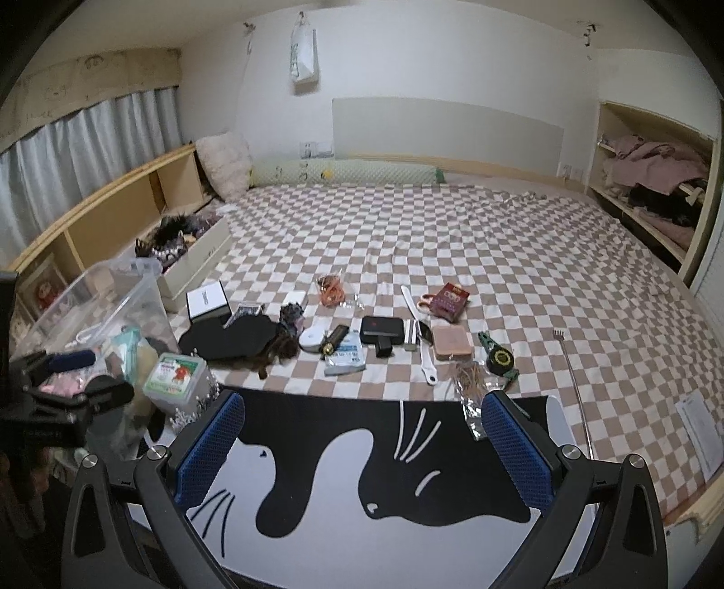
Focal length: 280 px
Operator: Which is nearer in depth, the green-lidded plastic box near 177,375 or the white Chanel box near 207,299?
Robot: the green-lidded plastic box
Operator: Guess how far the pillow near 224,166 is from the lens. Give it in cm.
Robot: 94.9 cm
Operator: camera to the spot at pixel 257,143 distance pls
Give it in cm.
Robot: 112.3 cm
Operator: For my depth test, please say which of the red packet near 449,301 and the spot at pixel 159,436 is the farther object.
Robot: the red packet near 449,301
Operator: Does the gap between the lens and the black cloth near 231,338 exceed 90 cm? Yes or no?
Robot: no
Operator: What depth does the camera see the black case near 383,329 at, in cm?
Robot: 47.6 cm
